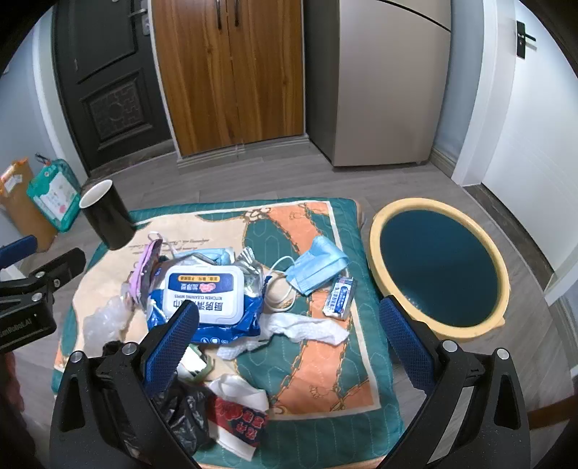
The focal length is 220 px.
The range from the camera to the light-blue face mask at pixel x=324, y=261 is 28.1cm.
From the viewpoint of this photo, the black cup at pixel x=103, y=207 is 27.4cm away.
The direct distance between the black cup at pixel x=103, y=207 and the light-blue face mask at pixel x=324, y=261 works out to 36.5cm.
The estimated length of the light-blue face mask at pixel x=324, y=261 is 7.5cm.
